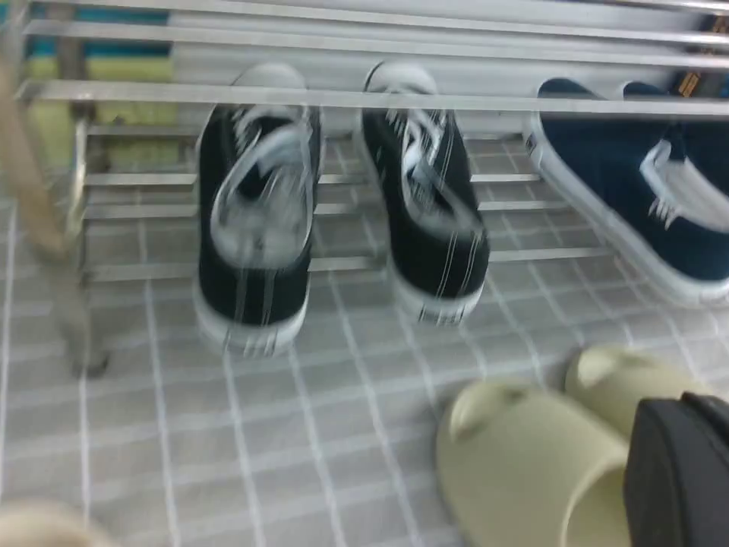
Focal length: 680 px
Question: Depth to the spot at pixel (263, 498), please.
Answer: The photo places the spot at pixel (263, 498) at a depth of 43.8 cm.

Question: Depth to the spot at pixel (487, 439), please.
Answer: The photo places the spot at pixel (487, 439) at a depth of 44.3 cm.

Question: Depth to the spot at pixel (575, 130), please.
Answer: The photo places the spot at pixel (575, 130) at a depth of 53.8 cm.

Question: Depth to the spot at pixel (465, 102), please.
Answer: The photo places the spot at pixel (465, 102) at a depth of 43.2 cm.

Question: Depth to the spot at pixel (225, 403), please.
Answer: The photo places the spot at pixel (225, 403) at a depth of 48.4 cm.

